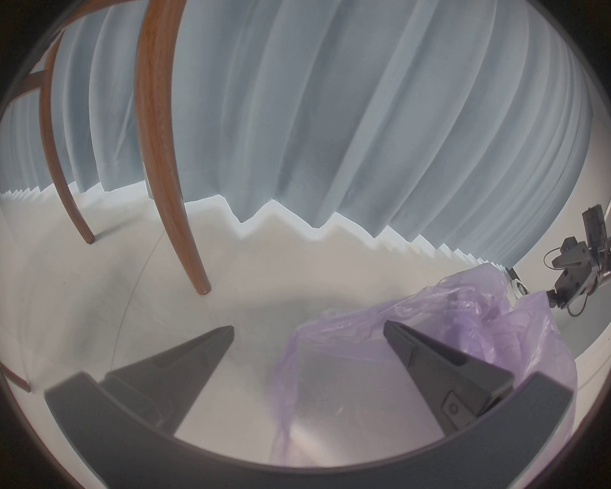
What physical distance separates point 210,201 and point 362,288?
0.466 metres

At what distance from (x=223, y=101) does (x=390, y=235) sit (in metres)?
0.648

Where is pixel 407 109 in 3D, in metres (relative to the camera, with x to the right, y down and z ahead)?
(0.240, -0.319, 0.281)

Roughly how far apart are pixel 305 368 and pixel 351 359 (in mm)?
83

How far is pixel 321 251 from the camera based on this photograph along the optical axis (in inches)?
16.85

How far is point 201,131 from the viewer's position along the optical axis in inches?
10.24

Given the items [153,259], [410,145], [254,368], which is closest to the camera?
[254,368]

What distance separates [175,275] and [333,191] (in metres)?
0.381

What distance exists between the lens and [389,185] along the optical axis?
0.400 m

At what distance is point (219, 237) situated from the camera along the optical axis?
357mm

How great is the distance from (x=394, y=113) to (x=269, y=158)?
1.049ft

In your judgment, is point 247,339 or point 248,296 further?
point 248,296

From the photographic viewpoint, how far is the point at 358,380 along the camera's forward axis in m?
0.222

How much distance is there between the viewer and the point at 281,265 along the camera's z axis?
36.2 cm

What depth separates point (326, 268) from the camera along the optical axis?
394 mm

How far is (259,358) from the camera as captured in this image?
0.228m

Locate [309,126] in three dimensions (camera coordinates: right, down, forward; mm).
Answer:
(9, -260, 316)

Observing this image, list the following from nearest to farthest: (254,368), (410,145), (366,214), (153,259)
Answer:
1. (254,368)
2. (153,259)
3. (410,145)
4. (366,214)

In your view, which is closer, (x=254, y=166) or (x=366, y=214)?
(x=254, y=166)

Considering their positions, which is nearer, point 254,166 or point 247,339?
point 247,339

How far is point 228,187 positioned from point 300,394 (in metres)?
0.454

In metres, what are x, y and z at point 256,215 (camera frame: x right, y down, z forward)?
(-0.134, -0.081, 0.438)

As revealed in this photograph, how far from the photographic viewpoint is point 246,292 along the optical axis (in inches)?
11.62
